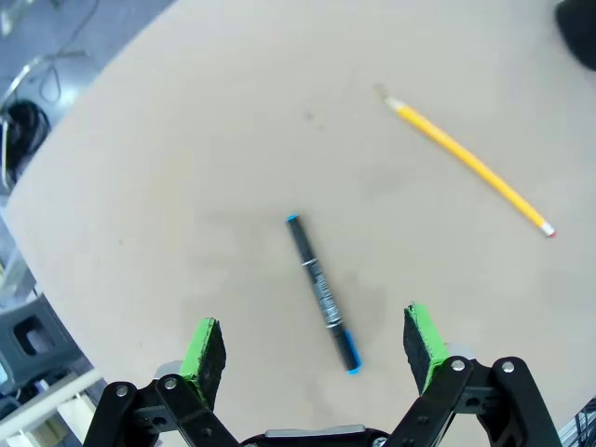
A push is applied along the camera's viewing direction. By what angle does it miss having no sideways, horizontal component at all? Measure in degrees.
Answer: 7
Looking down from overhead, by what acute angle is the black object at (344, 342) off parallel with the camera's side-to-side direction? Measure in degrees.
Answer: 66
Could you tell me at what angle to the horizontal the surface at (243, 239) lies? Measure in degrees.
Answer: 0
